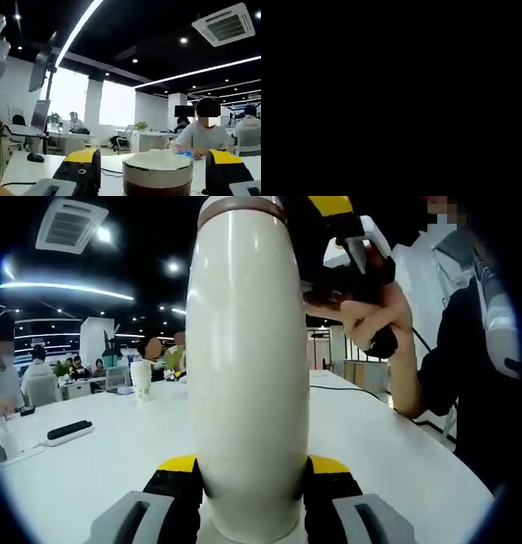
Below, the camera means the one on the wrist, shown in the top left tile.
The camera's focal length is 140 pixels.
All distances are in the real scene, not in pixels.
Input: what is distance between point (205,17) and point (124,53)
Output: The distance is about 7.7 ft.
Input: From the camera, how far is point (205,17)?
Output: It's 5.6 ft away.
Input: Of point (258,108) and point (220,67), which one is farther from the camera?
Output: Point (258,108) is further away.
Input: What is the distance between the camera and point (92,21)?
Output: Its depth is about 8.5 ft.
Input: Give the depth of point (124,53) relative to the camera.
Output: Point (124,53) sits about 12.1 ft away.
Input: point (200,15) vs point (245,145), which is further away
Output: Point (200,15) is deeper.
